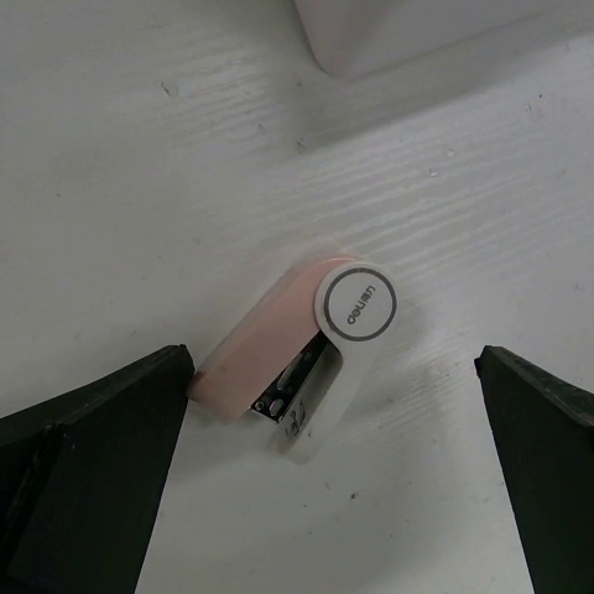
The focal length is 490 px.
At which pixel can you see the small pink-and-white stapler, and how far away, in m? <295, 359>, 0.151 metres
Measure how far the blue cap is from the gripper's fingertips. no blue cap in this image
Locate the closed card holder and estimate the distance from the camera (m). no closed card holder in this image
